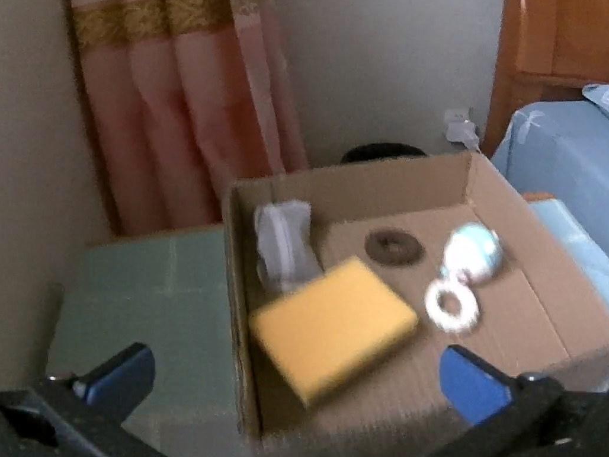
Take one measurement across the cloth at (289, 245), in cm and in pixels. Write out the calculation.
Physical size ≈ 4.6 cm
Edges: (257, 251), (309, 242)
Apparent size = √((309 − 257)² + (251 − 242)²) = 53 px
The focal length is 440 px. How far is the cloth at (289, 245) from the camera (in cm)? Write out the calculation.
Depth = focal length × physical size ÷ apparent size = 440 × 4.6 ÷ 53 = 38.2 cm
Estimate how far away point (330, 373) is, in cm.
27.0
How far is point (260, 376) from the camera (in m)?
0.30
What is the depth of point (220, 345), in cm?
34.4
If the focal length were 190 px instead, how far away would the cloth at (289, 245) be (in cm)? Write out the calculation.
Depth = focal length × physical size ÷ apparent size = 190 × 4.6 ÷ 53 = 16.5 cm
